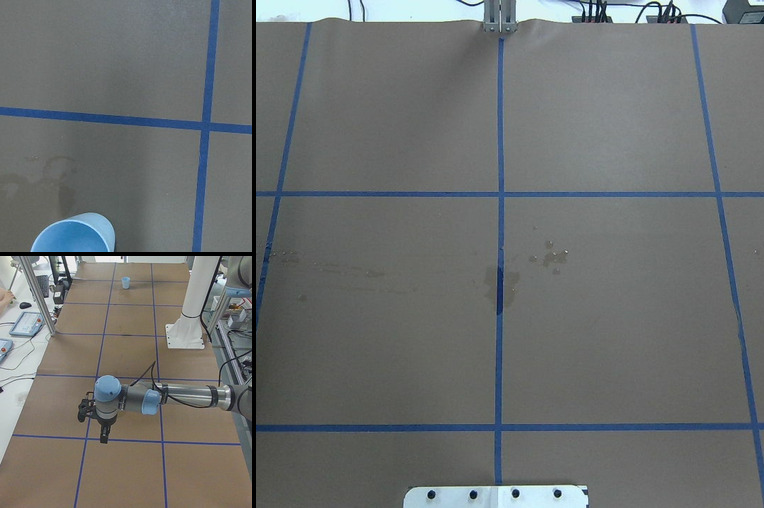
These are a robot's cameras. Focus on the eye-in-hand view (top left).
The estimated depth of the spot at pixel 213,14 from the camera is 371 millimeters.
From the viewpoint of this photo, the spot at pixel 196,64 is 371 millimeters away.
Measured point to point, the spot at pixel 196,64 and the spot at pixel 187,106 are 51 millimeters apart.
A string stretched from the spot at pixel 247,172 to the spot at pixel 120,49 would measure 210 millimeters.
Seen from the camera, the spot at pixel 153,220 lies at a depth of 368 millimeters.
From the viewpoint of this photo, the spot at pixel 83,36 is 390 millimeters away.
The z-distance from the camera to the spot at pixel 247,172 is 356 millimeters.
